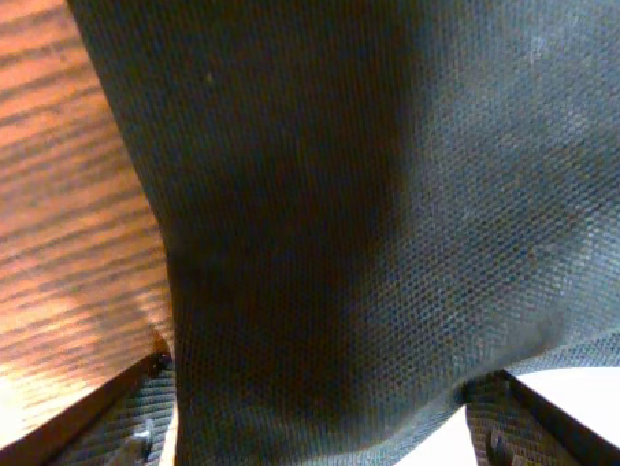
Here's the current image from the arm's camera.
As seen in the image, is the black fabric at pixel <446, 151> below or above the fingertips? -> above
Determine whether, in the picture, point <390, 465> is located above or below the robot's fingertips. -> below
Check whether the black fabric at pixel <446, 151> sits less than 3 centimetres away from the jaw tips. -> no
